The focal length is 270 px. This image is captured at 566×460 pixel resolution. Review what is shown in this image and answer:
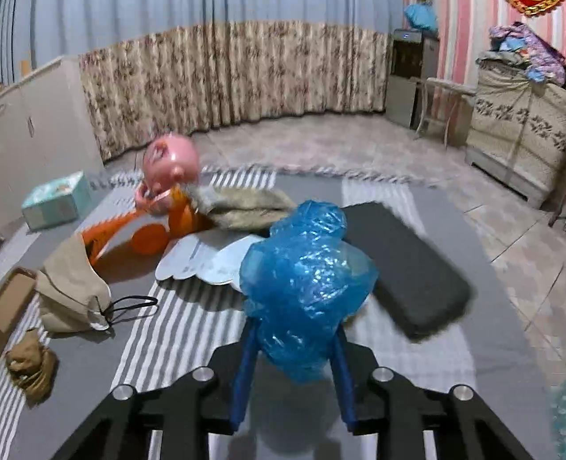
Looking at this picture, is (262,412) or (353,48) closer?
(262,412)

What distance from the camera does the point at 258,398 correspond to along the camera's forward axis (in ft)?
0.471

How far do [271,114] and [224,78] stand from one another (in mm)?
574

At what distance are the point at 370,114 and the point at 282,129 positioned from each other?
117.3 cm

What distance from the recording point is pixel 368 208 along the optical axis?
0.278m

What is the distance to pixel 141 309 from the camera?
19.7cm

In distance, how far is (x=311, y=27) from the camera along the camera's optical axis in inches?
75.71

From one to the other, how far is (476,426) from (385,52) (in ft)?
9.929

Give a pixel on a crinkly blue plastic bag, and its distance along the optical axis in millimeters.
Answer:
[306, 280], 100 millimeters

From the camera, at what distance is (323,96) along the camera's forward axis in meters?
2.390

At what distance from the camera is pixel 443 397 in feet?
0.190

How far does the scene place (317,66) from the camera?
2186 millimetres

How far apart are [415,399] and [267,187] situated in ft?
1.015

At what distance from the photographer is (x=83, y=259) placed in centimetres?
19.3

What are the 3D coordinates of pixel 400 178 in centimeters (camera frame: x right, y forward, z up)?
(16.3, 35.3, 7.4)

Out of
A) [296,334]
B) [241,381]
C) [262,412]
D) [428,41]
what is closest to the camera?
[241,381]

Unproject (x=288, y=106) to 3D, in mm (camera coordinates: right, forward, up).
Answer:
(44, 2349, 1153)

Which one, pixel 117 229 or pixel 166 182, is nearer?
pixel 117 229
